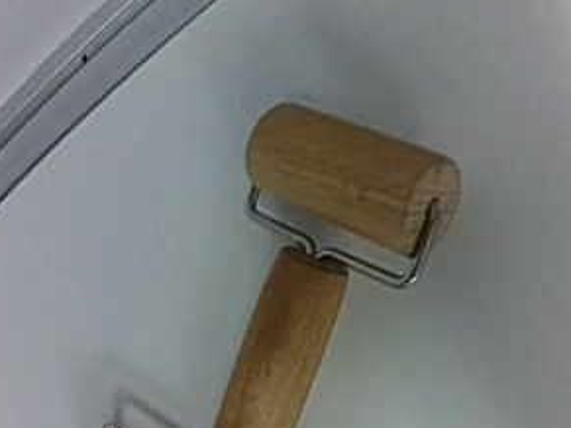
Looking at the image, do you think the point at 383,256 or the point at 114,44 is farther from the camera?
the point at 114,44

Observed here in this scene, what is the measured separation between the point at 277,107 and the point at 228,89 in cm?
3.9

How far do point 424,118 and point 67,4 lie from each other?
0.575 feet

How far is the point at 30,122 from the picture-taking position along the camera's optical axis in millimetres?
310

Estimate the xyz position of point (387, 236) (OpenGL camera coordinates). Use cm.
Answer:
(2.9, -0.6, -19.3)

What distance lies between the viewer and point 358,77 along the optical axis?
230 mm

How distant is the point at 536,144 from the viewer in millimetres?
202

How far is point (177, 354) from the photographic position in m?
0.252

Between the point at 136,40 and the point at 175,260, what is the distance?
3.90 inches

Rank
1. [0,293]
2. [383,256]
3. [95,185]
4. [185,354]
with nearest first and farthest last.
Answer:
[383,256]
[185,354]
[95,185]
[0,293]

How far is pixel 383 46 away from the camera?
22.8cm

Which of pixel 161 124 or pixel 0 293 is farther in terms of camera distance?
pixel 0 293

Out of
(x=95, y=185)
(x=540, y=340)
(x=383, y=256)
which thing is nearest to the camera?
(x=540, y=340)

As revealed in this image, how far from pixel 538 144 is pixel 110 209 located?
0.550 ft

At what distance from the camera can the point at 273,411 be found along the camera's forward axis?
208mm

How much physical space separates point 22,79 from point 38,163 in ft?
0.168

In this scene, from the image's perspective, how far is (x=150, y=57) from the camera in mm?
272

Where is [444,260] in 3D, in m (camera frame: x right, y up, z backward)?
(0.051, -0.015, -0.212)

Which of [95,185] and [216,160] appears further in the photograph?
[95,185]

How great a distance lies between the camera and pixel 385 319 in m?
0.218

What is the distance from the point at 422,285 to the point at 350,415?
0.051 metres

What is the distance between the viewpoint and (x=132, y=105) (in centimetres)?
27.2

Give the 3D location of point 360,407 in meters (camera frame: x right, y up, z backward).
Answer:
(0.024, -0.065, -0.219)
